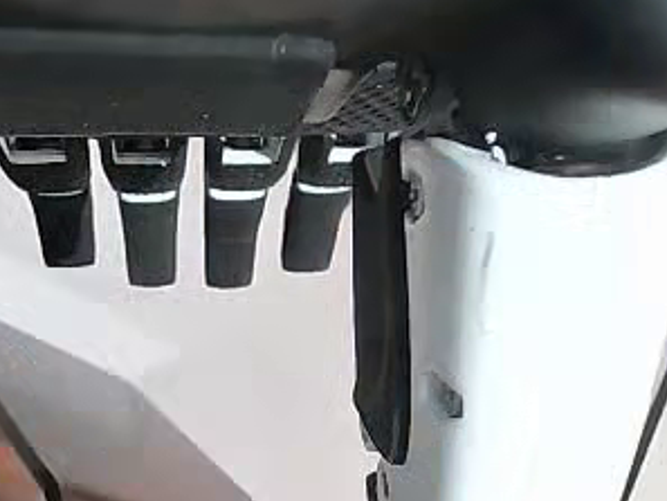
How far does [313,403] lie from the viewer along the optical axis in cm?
101.1

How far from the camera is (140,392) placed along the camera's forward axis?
2.575 feet

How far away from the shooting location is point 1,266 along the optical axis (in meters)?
0.654

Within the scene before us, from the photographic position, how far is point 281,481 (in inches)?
38.56

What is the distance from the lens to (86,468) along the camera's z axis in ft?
1.365
